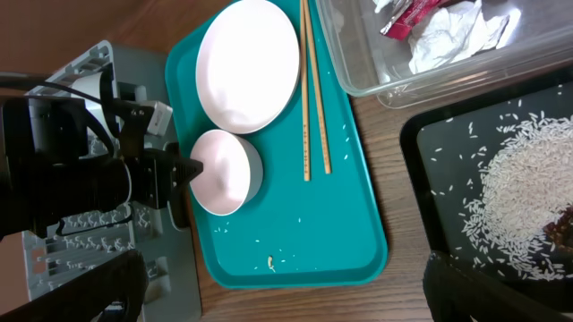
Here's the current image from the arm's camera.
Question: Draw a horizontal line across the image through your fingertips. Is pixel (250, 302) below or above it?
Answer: below

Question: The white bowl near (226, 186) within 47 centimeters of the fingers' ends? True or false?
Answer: true

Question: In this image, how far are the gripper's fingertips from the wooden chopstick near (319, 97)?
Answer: 300 millimeters

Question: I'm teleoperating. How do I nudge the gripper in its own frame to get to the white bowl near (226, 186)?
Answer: left 93 millimeters, down 155 millimeters, forward 323 millimeters

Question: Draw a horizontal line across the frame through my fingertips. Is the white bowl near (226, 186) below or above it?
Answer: above

